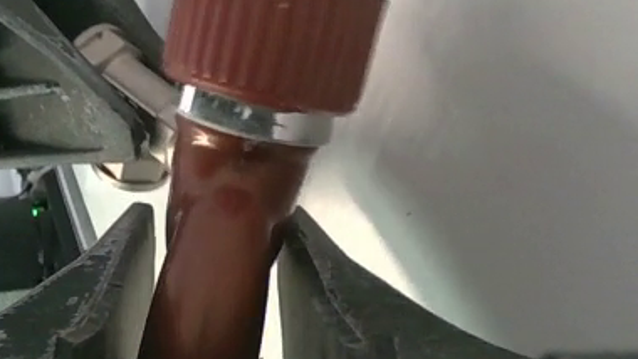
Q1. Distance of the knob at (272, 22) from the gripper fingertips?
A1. Around 0.061 m, I'd say.

